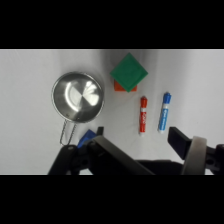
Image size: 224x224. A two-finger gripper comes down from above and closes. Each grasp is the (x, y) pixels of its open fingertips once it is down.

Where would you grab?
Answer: [[136, 117], [148, 117]]

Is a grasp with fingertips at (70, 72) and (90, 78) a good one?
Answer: No

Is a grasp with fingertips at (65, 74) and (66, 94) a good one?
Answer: No

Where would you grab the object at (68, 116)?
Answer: [[80, 111], [81, 124]]

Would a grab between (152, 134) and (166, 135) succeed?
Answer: No

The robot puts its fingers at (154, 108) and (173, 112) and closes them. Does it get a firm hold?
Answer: Yes

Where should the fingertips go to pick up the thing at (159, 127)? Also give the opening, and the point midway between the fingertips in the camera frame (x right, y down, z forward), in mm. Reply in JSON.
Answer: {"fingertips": [[157, 113], [169, 113]], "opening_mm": 39, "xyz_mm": [158, 0, 375]}

